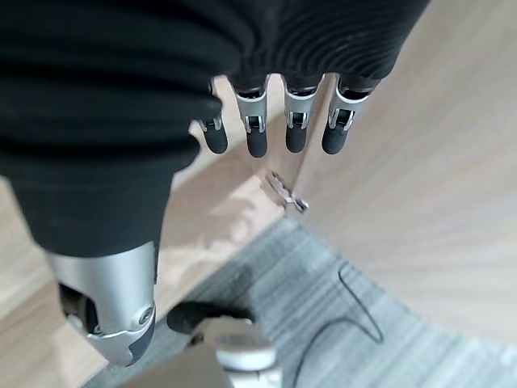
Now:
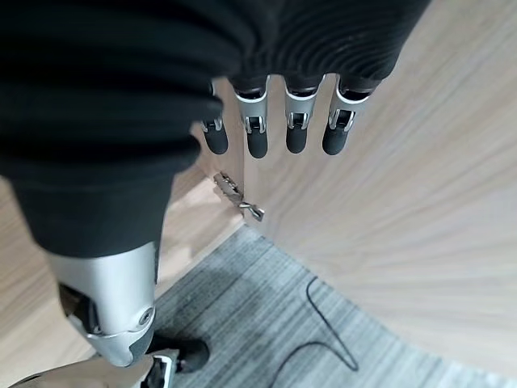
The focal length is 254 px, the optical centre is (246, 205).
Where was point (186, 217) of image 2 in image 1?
[236, 208]
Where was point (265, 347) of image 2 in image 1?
[300, 320]
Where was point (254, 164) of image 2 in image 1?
[305, 168]
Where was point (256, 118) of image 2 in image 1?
on the gripper
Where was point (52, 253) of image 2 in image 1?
on the gripper
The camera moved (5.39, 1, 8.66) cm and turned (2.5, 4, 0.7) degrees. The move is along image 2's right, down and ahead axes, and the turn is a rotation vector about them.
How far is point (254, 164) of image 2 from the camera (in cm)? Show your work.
Match in image 1: (305, 168)
Lens distortion: small
Corrected for the turn = (305, 168) rotated by (-2.5, -4, -0.7) degrees = (286, 179)
Parallax in x = 286 - 254 = 32 px
Pixels from centre = 286 - 246 = 40 px
Depth = (focal length · move right - pixels from centre · move ahead) / parallax = (254 · 5.39 - 40 · 8.66) / 32 = (1369.06 - 346.4) / 32 = 1022.66 / 32 = 32.0 cm
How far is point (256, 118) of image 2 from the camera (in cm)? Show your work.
Match in image 1: it moves with the camera, so can't triangulate
Depth by eye ≈ 14.2 cm
